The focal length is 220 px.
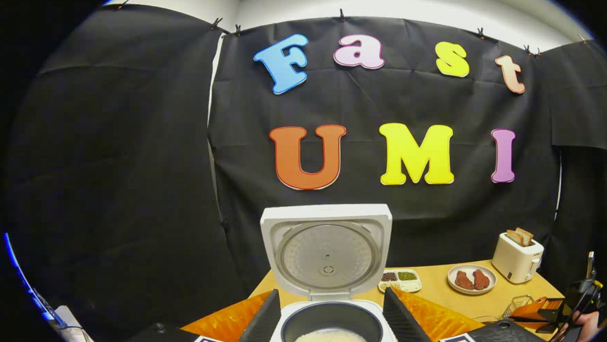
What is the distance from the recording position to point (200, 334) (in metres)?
0.07

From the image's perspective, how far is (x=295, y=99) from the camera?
0.95 m

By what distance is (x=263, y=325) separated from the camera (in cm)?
9.7

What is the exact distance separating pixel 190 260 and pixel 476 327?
1.01 metres

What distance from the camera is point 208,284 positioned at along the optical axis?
848mm

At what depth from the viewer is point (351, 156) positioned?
0.91m

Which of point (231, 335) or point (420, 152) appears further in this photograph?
point (420, 152)

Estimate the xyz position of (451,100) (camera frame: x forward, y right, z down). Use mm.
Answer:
(800, 658, -400)

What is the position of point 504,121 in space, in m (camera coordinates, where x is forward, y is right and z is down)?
(0.687, 0.914, -0.316)

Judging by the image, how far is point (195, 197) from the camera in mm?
890

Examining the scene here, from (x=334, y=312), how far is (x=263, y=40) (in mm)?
1308

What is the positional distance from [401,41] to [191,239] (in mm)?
1421

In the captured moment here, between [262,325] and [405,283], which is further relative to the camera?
[405,283]

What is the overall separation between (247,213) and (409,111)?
0.91 m

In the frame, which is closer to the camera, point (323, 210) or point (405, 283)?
point (323, 210)

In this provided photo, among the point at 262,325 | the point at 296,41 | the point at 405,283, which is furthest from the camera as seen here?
the point at 296,41

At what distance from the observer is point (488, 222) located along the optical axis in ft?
2.32

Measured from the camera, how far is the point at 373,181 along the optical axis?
0.89 m

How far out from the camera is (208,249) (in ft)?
2.96

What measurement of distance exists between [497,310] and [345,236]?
22.89 inches

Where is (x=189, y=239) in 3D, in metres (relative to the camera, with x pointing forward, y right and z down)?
(0.824, -0.509, 0.314)

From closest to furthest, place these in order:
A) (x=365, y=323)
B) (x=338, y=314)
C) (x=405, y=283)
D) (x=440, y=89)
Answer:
(x=365, y=323)
(x=338, y=314)
(x=405, y=283)
(x=440, y=89)

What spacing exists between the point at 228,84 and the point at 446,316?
46.65 inches
